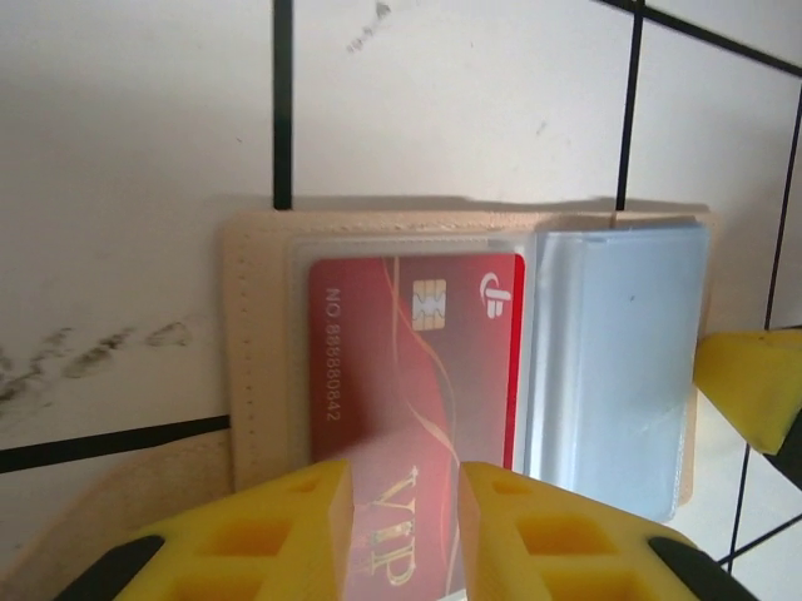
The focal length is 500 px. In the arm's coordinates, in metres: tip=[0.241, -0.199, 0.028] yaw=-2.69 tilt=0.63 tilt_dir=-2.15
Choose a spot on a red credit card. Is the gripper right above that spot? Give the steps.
Red credit card: at (414, 363)
Going straight down, the gripper lands at: (370, 454)
Error right in the image ≈ 0.011 m
Error up in the image ≈ 0.018 m
Image right, in the arm's axes = (cos(yaw), sin(yaw)) = (cos(-2.69), sin(-2.69)) = (-0.900, -0.436)
Image up, in the arm's axes = (-sin(yaw), cos(yaw)) = (0.436, -0.900)
Move = error right * image right + error up * image up = 0.011 * (-0.900, -0.436) + 0.018 * (0.436, -0.900) = (-0.002, -0.021) m
Goal = tip + move = (0.241, -0.199) + (-0.002, -0.021) = (0.239, -0.220) m
Distance to move = sqrt((-0.002)^2 + (-0.021)^2) = 0.021 m
Lined up (within 0.02 m)? 0.021 >= 0.02, so no
